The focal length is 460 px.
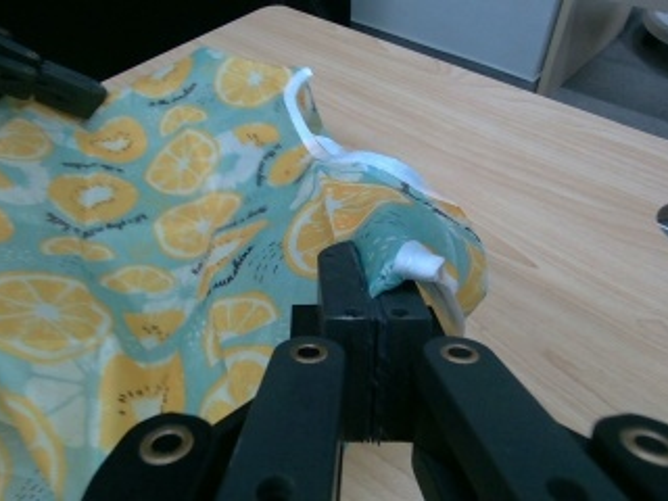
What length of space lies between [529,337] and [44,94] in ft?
1.097

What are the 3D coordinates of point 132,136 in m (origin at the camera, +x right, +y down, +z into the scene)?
(-0.129, -0.073, 0.284)

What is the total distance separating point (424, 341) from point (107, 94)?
30.1cm

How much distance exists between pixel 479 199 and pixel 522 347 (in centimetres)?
12.4

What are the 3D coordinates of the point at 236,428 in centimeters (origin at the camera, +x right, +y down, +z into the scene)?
(-1.4, 2.6, 6.5)

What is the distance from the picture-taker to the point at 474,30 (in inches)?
55.11

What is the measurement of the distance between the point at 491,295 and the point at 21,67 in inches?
12.86

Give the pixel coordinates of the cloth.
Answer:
[115,220]

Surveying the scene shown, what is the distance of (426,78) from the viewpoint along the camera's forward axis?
46.4 centimetres

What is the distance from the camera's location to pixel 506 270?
0.301m

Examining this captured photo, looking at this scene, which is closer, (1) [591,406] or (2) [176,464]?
(2) [176,464]

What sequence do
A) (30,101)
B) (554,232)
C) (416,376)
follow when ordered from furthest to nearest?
(554,232), (30,101), (416,376)

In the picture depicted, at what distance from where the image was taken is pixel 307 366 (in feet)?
0.223

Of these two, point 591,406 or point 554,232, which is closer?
point 591,406

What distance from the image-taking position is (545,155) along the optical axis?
0.373 m

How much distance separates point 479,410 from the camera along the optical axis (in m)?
0.058

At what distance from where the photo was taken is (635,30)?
1666 mm

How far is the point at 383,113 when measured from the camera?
42.7 centimetres
